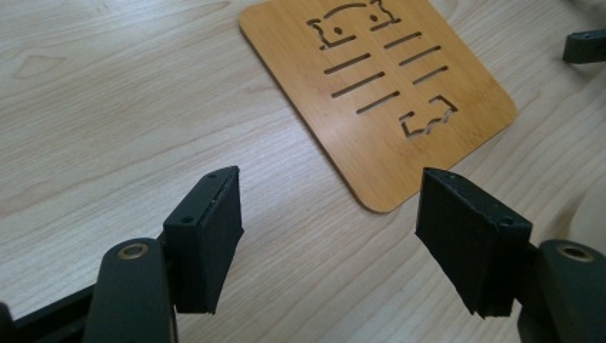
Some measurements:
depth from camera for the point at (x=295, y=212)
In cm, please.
14.7 cm

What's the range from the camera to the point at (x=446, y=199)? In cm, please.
8.6 cm

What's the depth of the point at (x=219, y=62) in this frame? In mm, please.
166 mm

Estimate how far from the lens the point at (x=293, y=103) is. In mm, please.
165 mm

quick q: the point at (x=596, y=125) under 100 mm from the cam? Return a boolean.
false

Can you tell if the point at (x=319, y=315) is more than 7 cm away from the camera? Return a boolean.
true

